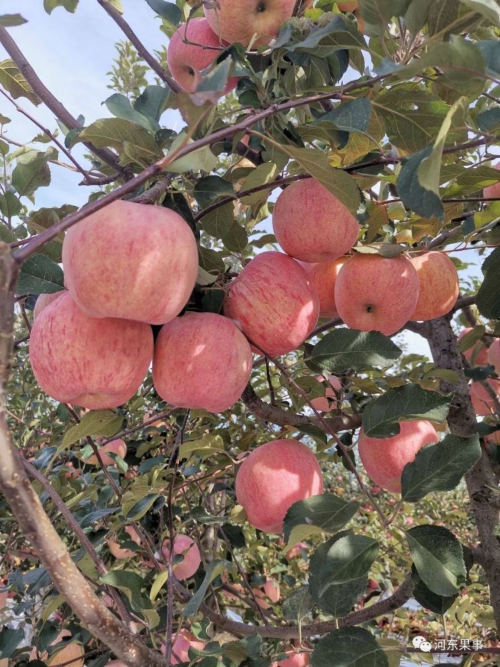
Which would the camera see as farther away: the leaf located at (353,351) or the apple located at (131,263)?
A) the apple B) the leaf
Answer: B
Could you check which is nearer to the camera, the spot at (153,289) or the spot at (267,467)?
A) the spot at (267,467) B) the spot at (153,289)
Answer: B
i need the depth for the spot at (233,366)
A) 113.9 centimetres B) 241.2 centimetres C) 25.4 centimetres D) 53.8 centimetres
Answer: D
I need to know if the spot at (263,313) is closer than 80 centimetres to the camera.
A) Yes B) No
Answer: A
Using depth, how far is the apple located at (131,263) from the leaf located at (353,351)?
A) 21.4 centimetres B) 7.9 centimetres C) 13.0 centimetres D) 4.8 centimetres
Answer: A
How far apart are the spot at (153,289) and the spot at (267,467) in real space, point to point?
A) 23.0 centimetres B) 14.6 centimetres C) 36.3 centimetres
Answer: A
